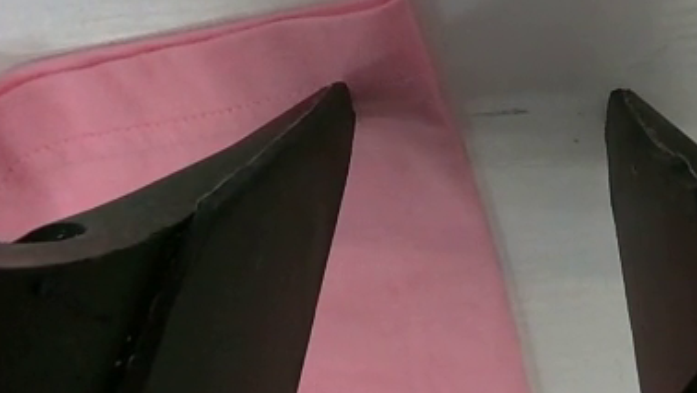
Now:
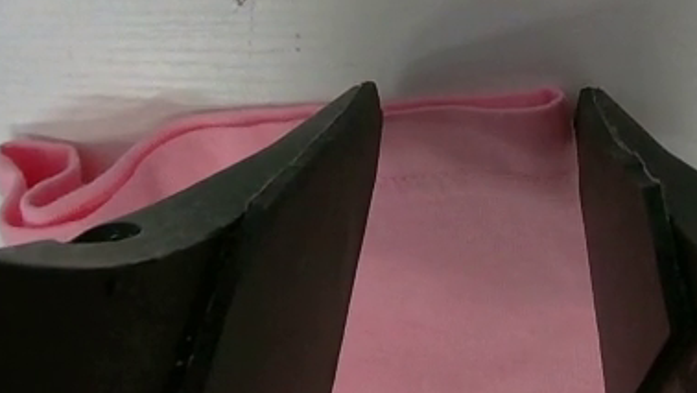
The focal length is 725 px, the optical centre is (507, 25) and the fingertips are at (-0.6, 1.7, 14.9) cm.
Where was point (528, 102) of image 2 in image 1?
[366, 5]
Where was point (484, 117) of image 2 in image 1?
[323, 27]
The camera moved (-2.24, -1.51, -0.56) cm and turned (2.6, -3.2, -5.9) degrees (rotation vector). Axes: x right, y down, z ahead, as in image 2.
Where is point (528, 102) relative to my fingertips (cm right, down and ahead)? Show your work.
Match in image 1: (366, 5)
Lens distortion: small
Corrected for the turn = (366, 5) rotated by (-2.6, 3.2, 5.9) degrees = (409, 26)
Shift in x = 409 - 528 = -119 px
Pixels from centre = 409 - 507 = -98 px
Depth = (focal length * move right - pixels from centre * move ahead) / shift = (725 * (-2.24) - (-98) * (-0.56)) / (-119) = (-1624 - 54.88) / (-119) = -1678.88 / (-119) = 14.1 cm
Right of the camera = (x - centre x) * depth / focal length = (528 - 507) * 14.1 / 725 = 0.4 cm
Down from the camera = (y - centre y) * depth / focal length = (102 - 25) * 14.1 / 725 = 1.5 cm
Offset = (right, down, depth) - fingertips = (0.4, 1.5, 14.1) - (-0.6, 1.7, 14.9) = (1.0, -0.2, -0.8) cm
Between the fingers? yes
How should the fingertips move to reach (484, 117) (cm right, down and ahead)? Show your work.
Match in image 1: (323, 27)
Lens distortion: small
Corrected for the turn = (323, 27) rotated by (-2.6, 3.2, 5.9) degrees = (364, 43)
Shift in x = 364 - 484 = -120 px
Pixels from centre = 364 - 507 = -143 px
Depth = (focal length * move right - pixels from centre * move ahead) / shift = (725 * (-2.24) - (-143) * (-0.56)) / (-120) = (-1624 - 80.08) / (-120) = -1704.08 / (-120) = 14.2 cm
Right of the camera = (x - centre x) * depth / focal length = (484 - 507) * 14.2 / 725 = -0.5 cm
Down from the camera = (y - centre y) * depth / focal length = (117 - 25) * 14.2 / 725 = 1.8 cm
Offset = (right, down, depth) - fingertips = (-0.5, 1.8, 14.2) - (-0.6, 1.7, 14.9) = (0.1, 0.1, -0.7) cm
Between the fingers? yes
